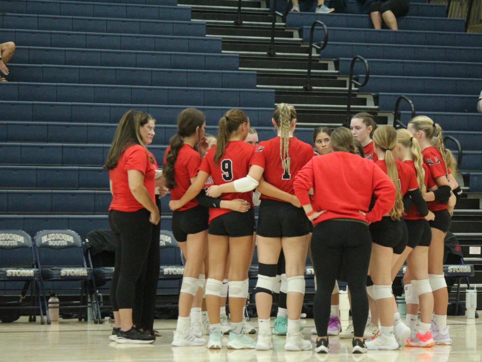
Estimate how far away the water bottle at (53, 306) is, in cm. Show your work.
Edges: (53, 293), (53, 322)
True size: about 25.6 cm
Size in pixels = 322 - 293 = 29 px
Focal length: about 1460 px
Depth = focal length * true size / size in pixels = 1460 * 25.6 / 29 = 1288.8 cm
